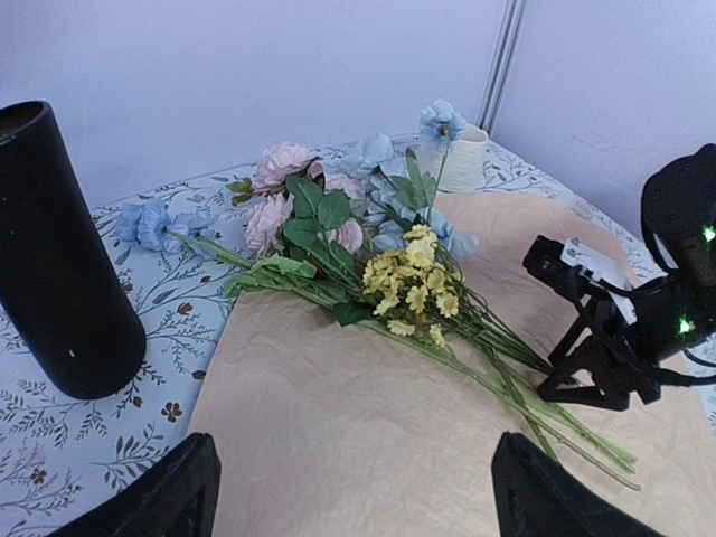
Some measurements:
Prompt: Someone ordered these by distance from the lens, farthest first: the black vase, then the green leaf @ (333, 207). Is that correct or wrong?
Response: wrong

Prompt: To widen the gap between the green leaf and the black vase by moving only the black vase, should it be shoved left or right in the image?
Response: left

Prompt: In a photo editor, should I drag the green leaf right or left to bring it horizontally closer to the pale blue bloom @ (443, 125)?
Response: right

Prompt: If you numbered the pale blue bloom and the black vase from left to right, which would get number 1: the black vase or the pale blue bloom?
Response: the black vase

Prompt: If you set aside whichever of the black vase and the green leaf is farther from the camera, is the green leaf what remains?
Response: no

